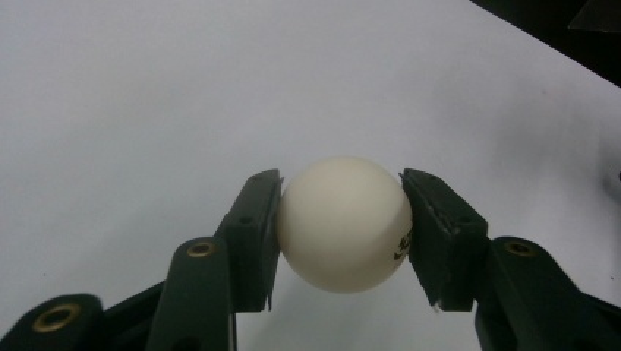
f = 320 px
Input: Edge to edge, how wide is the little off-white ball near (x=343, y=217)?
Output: roughly 3.3 cm
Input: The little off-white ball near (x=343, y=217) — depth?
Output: roughly 7.2 cm
